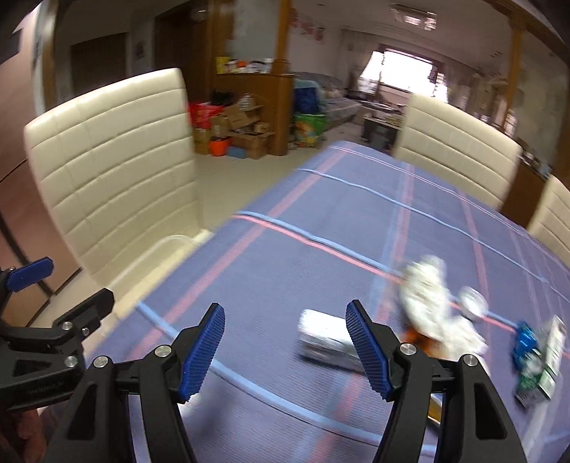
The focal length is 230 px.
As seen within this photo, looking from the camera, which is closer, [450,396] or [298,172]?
[450,396]

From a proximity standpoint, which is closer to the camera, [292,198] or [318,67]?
[292,198]

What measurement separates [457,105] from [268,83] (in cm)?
468.0

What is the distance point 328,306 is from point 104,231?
1.576 feet

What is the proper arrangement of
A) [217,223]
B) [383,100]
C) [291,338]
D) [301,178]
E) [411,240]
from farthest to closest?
[383,100], [217,223], [301,178], [411,240], [291,338]

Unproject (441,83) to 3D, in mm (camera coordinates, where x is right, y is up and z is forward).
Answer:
(3637, 3557, 3626)

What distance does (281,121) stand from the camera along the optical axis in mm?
2094

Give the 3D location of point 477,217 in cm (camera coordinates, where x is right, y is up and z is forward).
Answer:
(40.3, 3.7, 35.6)

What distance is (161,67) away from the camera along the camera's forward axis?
7.421 feet

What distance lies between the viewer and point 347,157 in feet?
1.507

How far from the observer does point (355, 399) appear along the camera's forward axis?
13.1 centimetres

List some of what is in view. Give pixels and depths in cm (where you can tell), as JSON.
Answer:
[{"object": "green-white carton", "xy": [544, 369]}, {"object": "blue checked tablecloth", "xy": [285, 261], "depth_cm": 23.2}, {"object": "silver foil packet", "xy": [323, 339], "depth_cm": 14.2}, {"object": "crumpled white tissue", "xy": [431, 306], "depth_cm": 16.2}, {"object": "blue wrapper", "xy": [525, 339]}]

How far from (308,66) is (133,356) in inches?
187.34

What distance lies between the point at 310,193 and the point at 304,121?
7.685ft

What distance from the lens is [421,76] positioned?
12.616 feet

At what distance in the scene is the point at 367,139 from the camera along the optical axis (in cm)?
300.7

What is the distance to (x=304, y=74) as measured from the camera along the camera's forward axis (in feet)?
11.374

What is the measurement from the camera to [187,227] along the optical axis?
0.631 m
